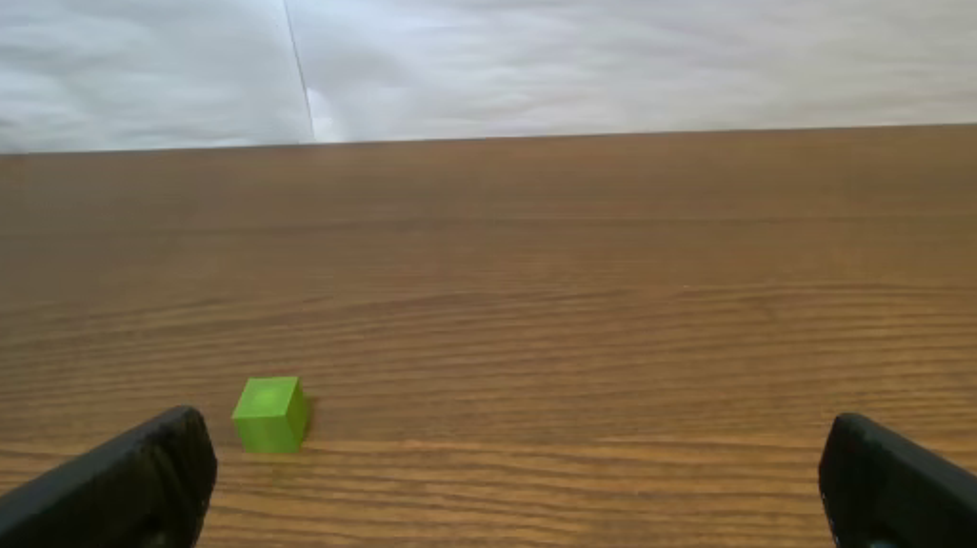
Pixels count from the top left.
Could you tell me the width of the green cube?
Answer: Something like 3.5 cm.
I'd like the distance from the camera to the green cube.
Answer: Depth: 30.9 cm.
